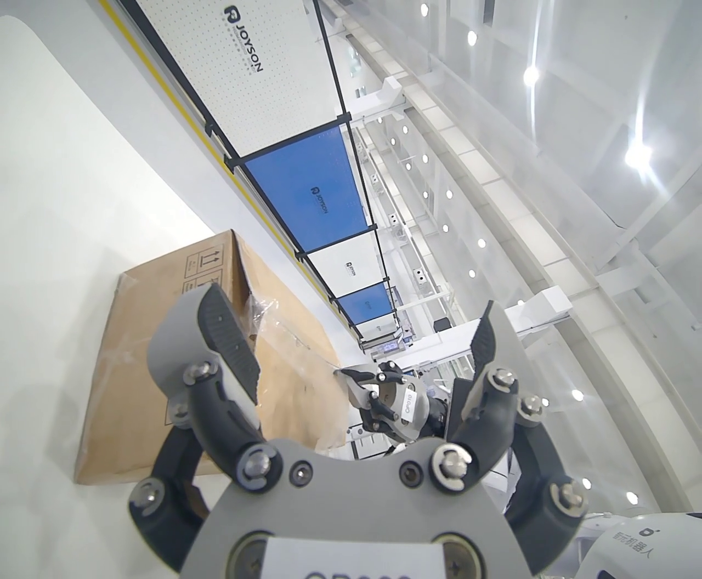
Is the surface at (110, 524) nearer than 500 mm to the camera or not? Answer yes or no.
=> yes
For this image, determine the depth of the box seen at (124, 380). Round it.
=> Estimated at 9 in.
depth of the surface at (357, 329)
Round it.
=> That's 223 in.
